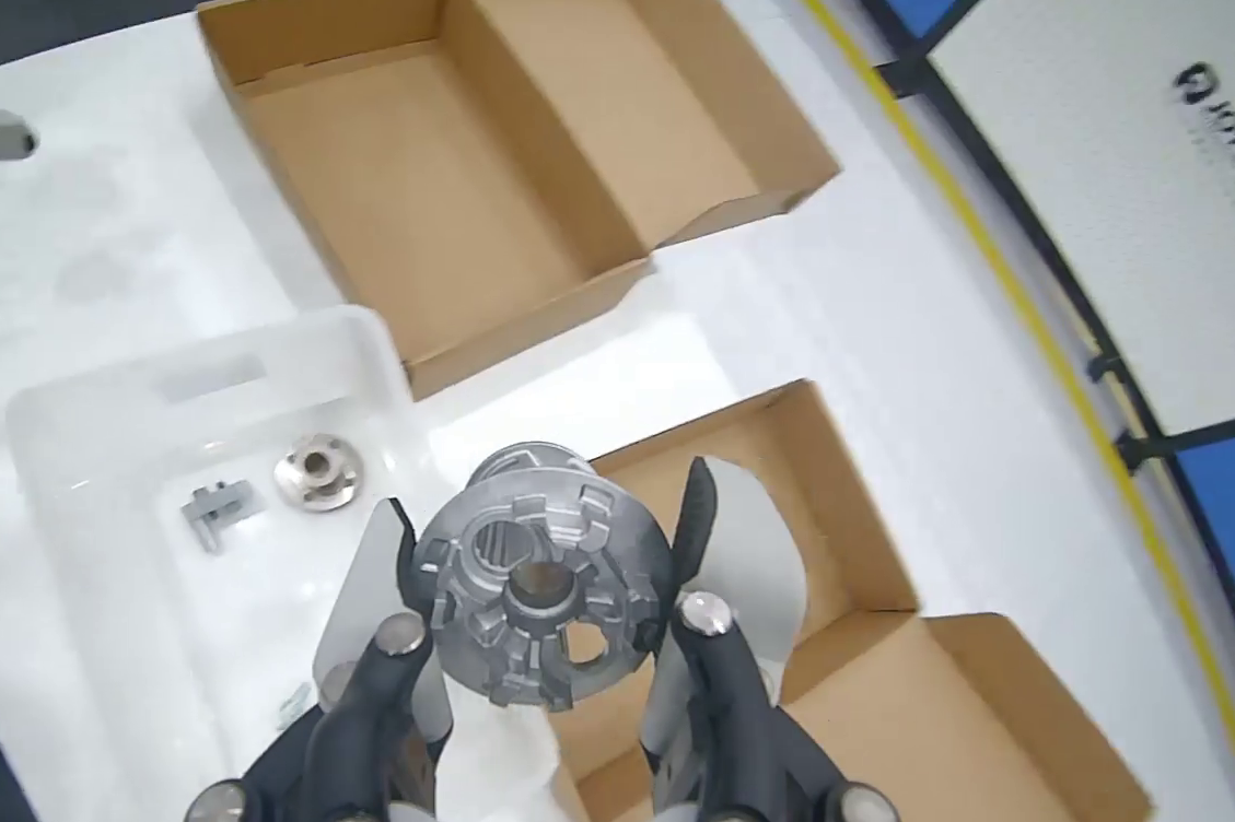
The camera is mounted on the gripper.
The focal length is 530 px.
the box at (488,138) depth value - 46 centimeters
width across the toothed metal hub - 5 centimeters
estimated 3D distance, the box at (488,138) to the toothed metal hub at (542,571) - 48 centimeters
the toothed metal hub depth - 11 centimeters
